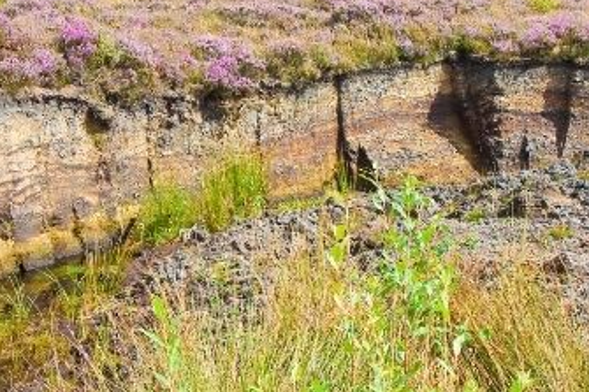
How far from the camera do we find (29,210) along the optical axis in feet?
40.7

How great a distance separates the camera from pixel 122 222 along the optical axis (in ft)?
44.6

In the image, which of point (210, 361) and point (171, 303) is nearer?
point (210, 361)

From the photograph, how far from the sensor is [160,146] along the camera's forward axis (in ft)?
47.8

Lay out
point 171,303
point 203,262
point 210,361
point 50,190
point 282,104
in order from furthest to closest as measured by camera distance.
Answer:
point 282,104 > point 50,190 > point 203,262 > point 171,303 > point 210,361

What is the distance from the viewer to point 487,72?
18.6 m

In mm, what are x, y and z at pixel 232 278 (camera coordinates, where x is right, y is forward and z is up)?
(-651, 9427, -867)

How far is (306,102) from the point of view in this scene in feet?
55.0

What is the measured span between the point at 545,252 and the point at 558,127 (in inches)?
365

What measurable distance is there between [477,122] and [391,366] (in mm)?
15523

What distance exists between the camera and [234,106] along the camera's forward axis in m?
15.6

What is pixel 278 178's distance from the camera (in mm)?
16237

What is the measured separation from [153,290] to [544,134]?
11.6 metres

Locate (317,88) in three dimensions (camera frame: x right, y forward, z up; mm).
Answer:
(421, 16894, 2017)

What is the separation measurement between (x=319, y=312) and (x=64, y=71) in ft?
27.6

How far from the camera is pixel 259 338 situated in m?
5.92

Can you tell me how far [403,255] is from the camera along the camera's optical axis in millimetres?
4374

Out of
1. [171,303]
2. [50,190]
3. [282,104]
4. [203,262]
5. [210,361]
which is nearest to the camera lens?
[210,361]

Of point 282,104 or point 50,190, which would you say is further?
point 282,104

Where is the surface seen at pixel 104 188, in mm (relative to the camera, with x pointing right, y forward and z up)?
(-2895, 13555, 108)

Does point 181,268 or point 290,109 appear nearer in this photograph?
point 181,268

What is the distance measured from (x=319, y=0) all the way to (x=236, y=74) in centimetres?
598

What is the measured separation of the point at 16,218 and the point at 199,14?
298 inches
